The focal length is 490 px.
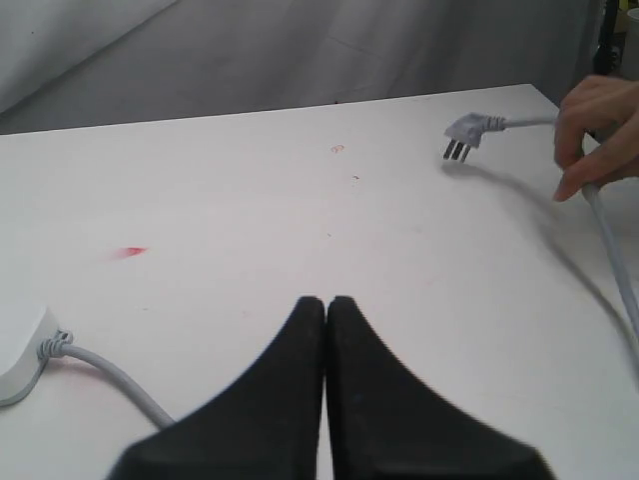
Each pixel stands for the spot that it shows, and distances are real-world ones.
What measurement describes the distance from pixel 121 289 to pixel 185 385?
0.118 metres

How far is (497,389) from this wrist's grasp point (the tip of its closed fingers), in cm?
21.8

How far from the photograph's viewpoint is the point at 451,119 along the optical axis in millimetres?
600

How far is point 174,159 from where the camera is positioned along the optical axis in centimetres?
57.1

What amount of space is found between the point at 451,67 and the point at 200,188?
2.034 ft

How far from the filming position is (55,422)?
300mm

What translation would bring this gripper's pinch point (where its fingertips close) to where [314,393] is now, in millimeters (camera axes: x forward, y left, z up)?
(-44, 2, 7)

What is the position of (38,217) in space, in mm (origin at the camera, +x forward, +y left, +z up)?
(491, 277, 2)

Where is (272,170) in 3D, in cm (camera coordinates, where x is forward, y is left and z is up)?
(53.4, 5.0, 5.3)

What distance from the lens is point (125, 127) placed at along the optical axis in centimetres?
65.8

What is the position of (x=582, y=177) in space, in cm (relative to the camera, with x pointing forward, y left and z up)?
(37.5, -19.9, 3.2)

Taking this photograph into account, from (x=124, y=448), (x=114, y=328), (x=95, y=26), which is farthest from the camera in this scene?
(x=95, y=26)

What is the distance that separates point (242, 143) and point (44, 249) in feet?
0.796

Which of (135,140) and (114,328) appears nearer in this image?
(114,328)

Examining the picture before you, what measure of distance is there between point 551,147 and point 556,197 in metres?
0.145

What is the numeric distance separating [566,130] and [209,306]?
0.306m

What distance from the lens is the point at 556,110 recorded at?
0.596 metres

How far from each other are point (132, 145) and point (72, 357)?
1.091 feet

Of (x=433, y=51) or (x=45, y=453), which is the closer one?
(x=45, y=453)

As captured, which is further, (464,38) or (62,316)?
(464,38)

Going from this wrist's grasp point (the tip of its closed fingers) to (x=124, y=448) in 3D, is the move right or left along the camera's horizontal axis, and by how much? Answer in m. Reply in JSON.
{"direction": "left", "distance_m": 0.112}

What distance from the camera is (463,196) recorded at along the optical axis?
0.465 meters

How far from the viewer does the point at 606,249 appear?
389 mm

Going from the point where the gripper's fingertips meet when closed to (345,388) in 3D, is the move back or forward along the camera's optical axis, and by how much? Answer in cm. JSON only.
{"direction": "back", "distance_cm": 4.4}

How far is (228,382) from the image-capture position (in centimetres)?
31.3

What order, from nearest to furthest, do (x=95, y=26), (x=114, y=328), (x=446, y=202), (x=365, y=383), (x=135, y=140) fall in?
1. (x=365, y=383)
2. (x=114, y=328)
3. (x=446, y=202)
4. (x=135, y=140)
5. (x=95, y=26)

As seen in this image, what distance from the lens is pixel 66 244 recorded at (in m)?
0.451
